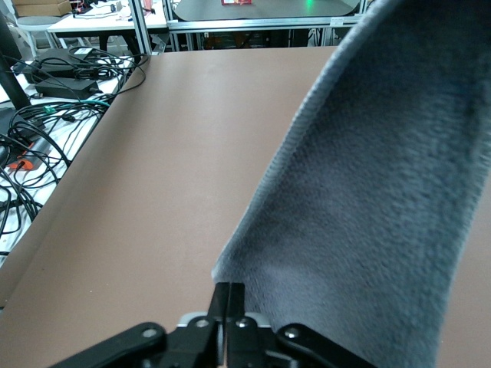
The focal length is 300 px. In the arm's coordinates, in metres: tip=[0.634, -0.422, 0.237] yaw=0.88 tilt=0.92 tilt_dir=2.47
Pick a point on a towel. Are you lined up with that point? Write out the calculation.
Towel: at (345, 247)
Spot straight below the gripper: below the image
Offset right in the image ≈ 0.065 m
Offset up in the image ≈ 0.016 m
Image right, in the arm's axes = (cos(yaw), sin(yaw)) = (cos(0.88), sin(0.88)) = (0.637, 0.771)
Image up, in the arm's axes = (-sin(yaw), cos(yaw)) = (-0.771, 0.637)
Move = offset right × image right + offset up × image up = 0.065 × (0.637, 0.771) + 0.016 × (-0.771, 0.637) = (0.029, 0.060) m
New position = tip + move = (0.634, -0.422) + (0.029, 0.060) = (0.663, -0.362) m
Length of the move = √(0.029² + 0.060²) = 0.067 m
Lined up (within 0.02 m)? 0.067 ≥ 0.02, so no
